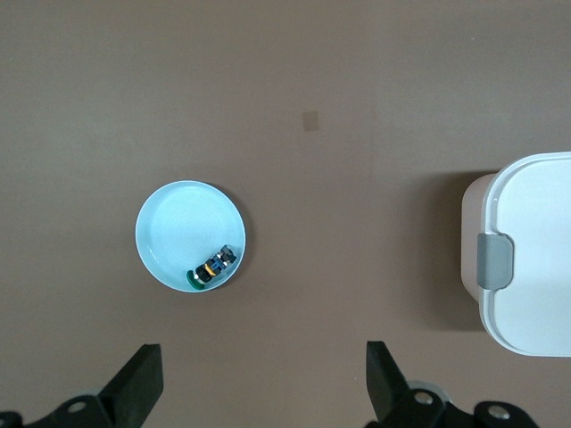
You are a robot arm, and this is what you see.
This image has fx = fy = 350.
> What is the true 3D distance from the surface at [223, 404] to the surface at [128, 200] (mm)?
Around 395 millimeters.
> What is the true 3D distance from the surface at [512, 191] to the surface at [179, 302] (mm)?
Around 517 millimeters.
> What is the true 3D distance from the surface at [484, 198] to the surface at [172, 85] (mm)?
Around 479 millimeters.
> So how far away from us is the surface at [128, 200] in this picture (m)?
It's 0.582 meters away.
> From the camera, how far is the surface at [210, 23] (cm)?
53.5 centimeters from the camera.
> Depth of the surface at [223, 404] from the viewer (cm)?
Estimated at 61.2 centimeters.
